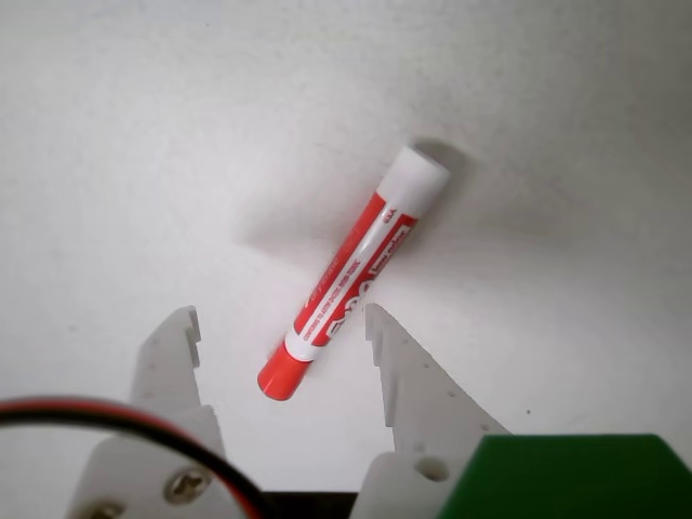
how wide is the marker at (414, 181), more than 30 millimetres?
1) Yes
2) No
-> 2) No
